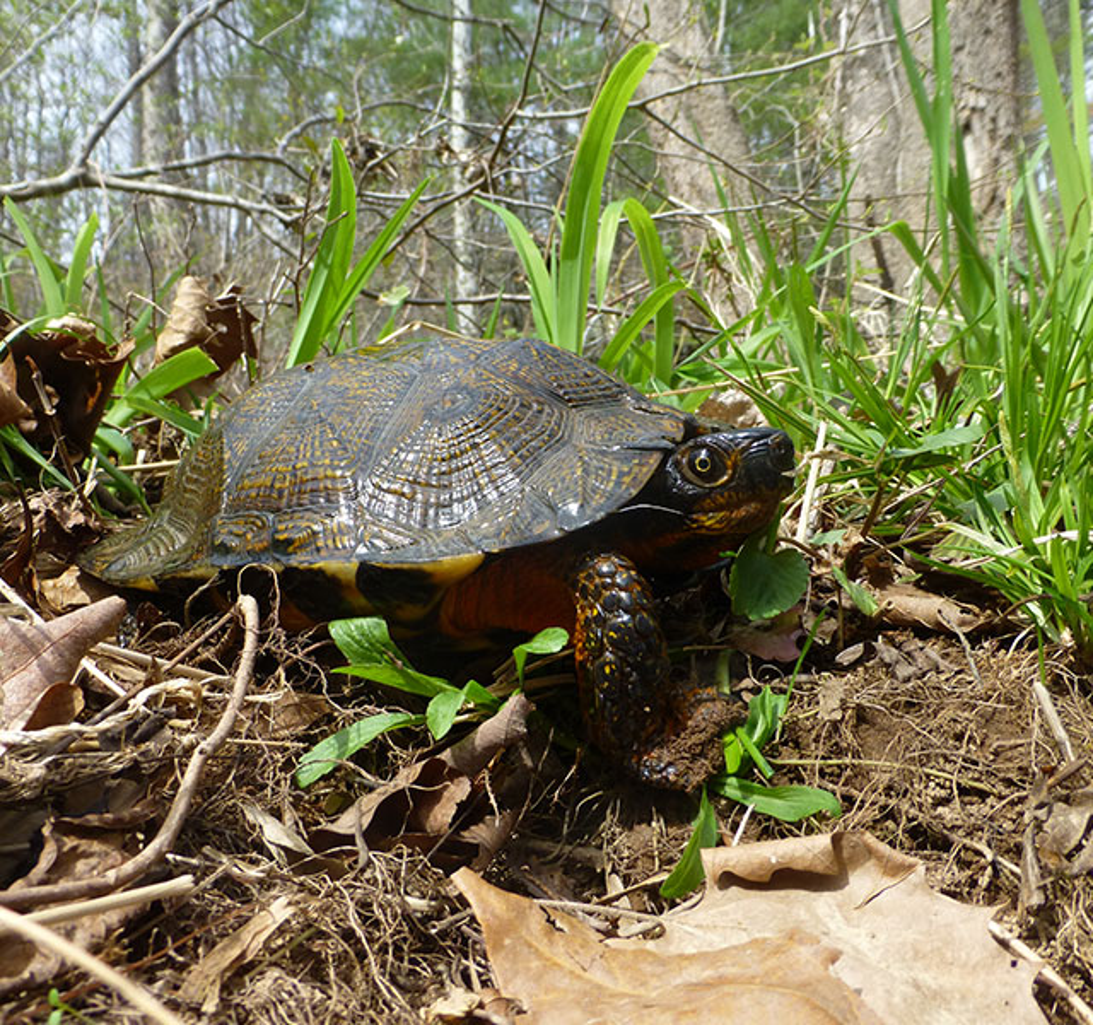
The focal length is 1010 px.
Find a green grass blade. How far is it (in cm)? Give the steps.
Location: (593, 193)
Edges: (559, 344), (641, 43)
Apparent size = sqrt((641 - 559)**2 + (344 - 43)**2) = 312 px
True size ~ 12.0 cm
Distance = focal length * true size / apparent size = 1010 * 12.0 / 312 = 38.8 cm
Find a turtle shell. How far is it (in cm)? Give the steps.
Location: (400, 463)
Edges: (82, 561), (687, 417)
Apparent size = sqrt((687 - 82)**2 + (561 - 417)**2) = 622 px
True size ~ 17.5 cm
Distance = focal length * true size / apparent size = 1010 * 17.5 / 622 = 28.4 cm
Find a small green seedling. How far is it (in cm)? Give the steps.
Location: (405, 679)
Edges: (296, 771), (566, 634)
Apparent size = sqrt((566 - 296)**2 + (771 - 634)**2) = 303 px
True size ~ 7.4 cm
Distance = focal length * true size / apparent size = 1010 * 7.4 / 303 = 24.7 cm
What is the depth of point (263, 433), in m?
0.305
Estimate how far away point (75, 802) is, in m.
0.207
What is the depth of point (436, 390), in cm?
29.4
